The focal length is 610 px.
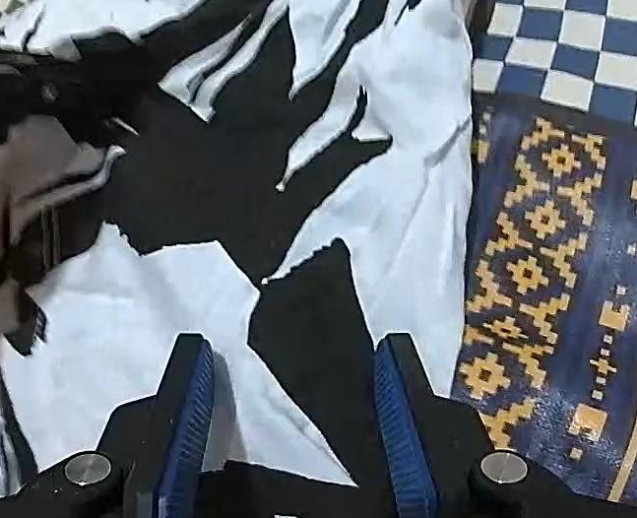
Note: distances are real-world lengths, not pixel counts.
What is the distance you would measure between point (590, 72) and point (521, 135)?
3.5cm

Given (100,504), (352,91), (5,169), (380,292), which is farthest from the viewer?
(5,169)

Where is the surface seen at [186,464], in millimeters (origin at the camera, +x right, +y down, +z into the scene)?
(-19, 31, 86)

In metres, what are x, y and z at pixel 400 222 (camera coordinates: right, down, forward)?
(0.019, -0.008, 0.141)

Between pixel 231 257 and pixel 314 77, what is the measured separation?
0.061 metres

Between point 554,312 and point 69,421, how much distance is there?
0.397 feet

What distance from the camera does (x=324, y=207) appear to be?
146 mm

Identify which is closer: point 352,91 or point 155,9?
point 352,91

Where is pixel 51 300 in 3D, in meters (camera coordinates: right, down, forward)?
(-0.073, 0.012, 0.156)

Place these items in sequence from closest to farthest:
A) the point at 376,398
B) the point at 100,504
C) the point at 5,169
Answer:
1. the point at 100,504
2. the point at 376,398
3. the point at 5,169

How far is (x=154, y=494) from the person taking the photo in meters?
0.074

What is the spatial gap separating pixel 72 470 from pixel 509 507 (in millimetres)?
59

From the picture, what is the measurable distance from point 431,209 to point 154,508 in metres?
0.095

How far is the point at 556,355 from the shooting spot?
130 mm

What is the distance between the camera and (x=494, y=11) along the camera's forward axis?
19.5 centimetres

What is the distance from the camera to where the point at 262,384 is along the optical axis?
0.404ft

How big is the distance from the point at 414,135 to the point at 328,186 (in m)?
0.027

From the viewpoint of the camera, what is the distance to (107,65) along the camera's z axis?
178 mm

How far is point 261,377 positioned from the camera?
0.124 meters

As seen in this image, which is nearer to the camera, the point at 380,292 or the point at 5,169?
the point at 380,292

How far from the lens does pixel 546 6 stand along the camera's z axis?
0.189 m

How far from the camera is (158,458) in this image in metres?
0.081

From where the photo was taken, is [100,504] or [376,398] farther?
[376,398]
